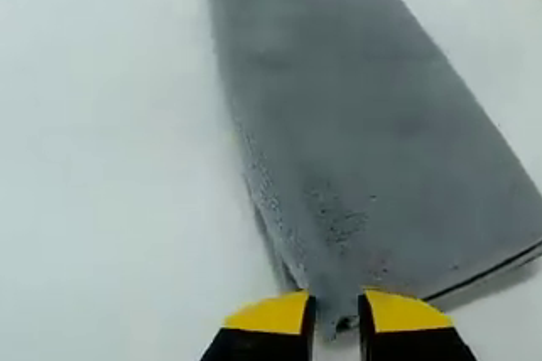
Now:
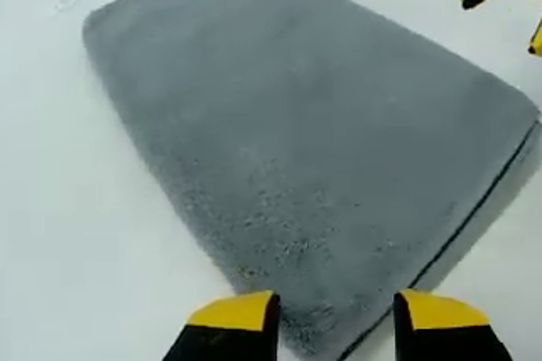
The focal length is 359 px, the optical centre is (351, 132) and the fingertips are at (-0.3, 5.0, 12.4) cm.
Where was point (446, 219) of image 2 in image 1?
[446, 274]
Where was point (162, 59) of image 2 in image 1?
[274, 27]
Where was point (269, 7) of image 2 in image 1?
[383, 32]
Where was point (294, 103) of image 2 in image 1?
[373, 123]
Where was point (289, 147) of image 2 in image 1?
[354, 156]
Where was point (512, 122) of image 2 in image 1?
[530, 228]
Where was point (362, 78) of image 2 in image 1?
[434, 133]
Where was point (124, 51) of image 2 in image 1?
[242, 1]
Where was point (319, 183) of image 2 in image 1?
[368, 194]
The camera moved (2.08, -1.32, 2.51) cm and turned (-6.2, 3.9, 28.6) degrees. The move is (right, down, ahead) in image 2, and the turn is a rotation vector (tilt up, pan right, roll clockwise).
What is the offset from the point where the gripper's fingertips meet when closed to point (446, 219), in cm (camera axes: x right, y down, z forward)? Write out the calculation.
Same point in image 1: (446, 274)
Lens distortion: too large to triangulate
Depth by eye ≈ 15.6 cm
Right of the camera ≈ 4.4 cm
Down from the camera ≈ 4.0 cm
From the fingertips = (right, down, depth) - fingertips = (4.4, 4.0, 15.6) - (-0.3, 5.0, 12.4) = (4.7, -1.0, 3.2) cm
If I closed now, would that point be between the fingertips? no
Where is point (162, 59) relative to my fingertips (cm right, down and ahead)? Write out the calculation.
Same point in image 1: (274, 27)
Lens distortion: too large to triangulate
Depth by eye ≈ 23.8 cm
Right of the camera ≈ -14.1 cm
Down from the camera ≈ -5.4 cm
From the fingertips = (right, down, depth) - fingertips = (-14.1, -5.4, 23.8) - (-0.3, 5.0, 12.4) = (-13.8, -10.4, 11.4) cm
If I closed now, would that point be between the fingertips? no
